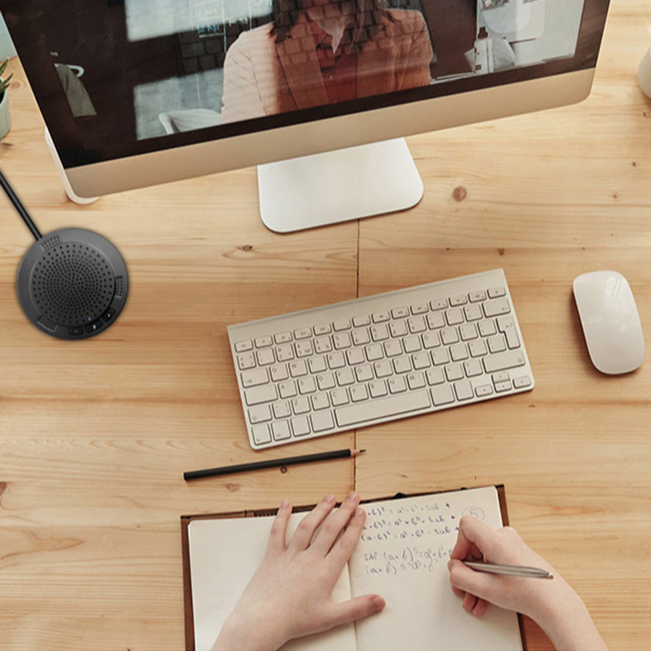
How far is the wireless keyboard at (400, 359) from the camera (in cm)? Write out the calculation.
Edge pixels: (238, 390), (520, 328)
Real size across the view ~ 31.6 cm
Apparent size = sqrt((520 - 238)**2 + (390 - 328)**2) = 289 px
Focal length ~ 740 px
Depth = focal length * real size / apparent size = 740 * 31.6 / 289 = 80.9 cm
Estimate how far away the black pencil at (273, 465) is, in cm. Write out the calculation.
Edge pixels: (183, 477), (365, 451)
Real size across the view ~ 19.6 cm
Apparent size = sqrt((365 - 183)**2 + (477 - 451)**2) = 184 px
Depth = focal length * real size / apparent size = 740 * 19.6 / 184 = 78.8 cm
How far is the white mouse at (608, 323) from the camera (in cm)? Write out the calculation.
Edge pixels: (597, 271), (623, 374)
Real size across the view ~ 11.7 cm
Apparent size = sqrt((623 - 597)**2 + (374 - 271)**2) = 106 px
Depth = focal length * real size / apparent size = 740 * 11.7 / 106 = 81.7 cm
